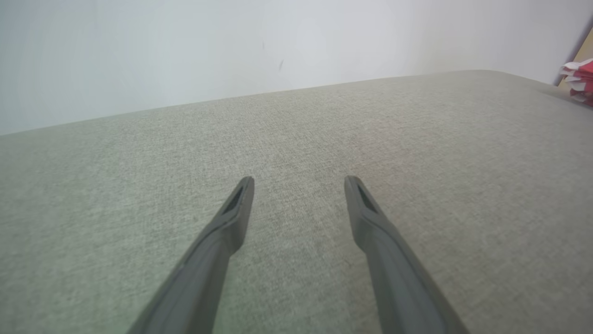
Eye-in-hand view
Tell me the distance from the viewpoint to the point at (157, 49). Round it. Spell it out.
thirty-five centimetres
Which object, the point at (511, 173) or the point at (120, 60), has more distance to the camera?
the point at (120, 60)
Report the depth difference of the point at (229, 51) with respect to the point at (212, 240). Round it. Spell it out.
thirty-two centimetres
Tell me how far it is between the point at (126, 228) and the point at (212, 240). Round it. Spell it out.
six centimetres
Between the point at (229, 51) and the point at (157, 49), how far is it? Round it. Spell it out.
twelve centimetres
